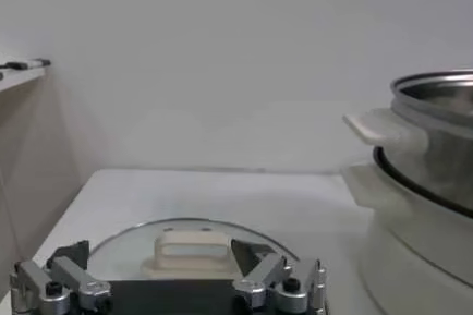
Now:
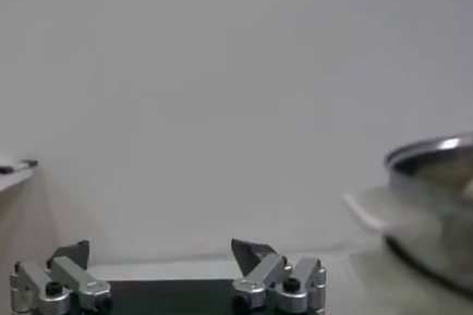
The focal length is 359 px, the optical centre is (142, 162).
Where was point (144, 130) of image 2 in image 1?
[161, 39]
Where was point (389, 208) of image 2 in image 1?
[388, 125]
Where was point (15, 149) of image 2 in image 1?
[30, 47]
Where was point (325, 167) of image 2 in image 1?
[333, 95]
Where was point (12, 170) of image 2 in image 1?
[26, 67]
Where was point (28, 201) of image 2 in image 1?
[40, 100]
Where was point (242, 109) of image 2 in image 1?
[262, 27]
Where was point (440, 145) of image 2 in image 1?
[451, 77]
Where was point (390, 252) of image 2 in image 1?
[379, 167]
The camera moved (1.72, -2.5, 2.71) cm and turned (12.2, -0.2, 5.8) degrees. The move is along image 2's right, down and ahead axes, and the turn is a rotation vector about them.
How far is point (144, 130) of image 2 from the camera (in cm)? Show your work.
Match in image 1: (161, 39)
Lens distortion: small
With the camera's turn undone = (161, 39) rotated by (-12.2, 0.2, -5.8) degrees = (153, 118)
Shift in y = 118 - 130 = -12 px
Pixels from centre = 118 - 162 = -44 px
Depth = (focal length · move down - pixels from centre · move ahead) / shift = (359 · (-2.5) - (-44) · 2.71) / (-12) = (-897.5 - (-119.24)) / (-12) = -778.26 / (-12) = 64.9 cm
